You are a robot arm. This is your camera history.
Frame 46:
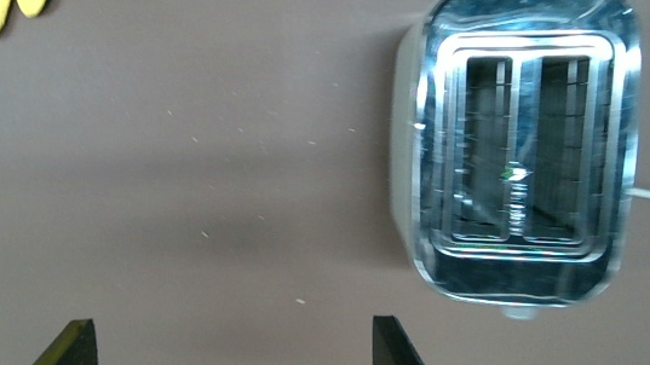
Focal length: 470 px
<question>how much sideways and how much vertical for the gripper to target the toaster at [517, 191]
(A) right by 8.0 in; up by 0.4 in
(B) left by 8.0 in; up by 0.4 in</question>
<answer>(A) right by 8.0 in; up by 0.4 in</answer>
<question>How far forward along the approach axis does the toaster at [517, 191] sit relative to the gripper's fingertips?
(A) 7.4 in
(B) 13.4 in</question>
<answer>(A) 7.4 in</answer>
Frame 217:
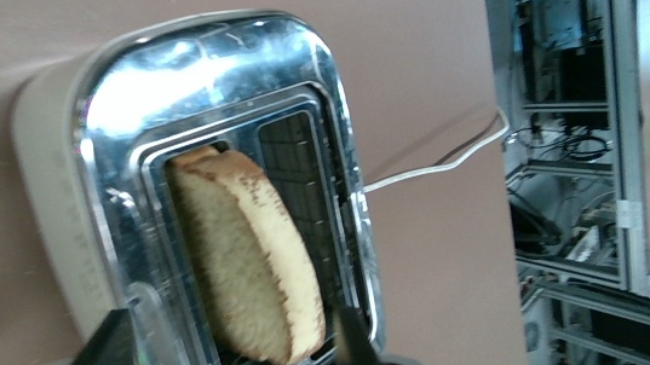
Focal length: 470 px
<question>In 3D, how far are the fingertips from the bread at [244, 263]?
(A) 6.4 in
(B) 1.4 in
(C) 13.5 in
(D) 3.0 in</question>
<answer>(B) 1.4 in</answer>
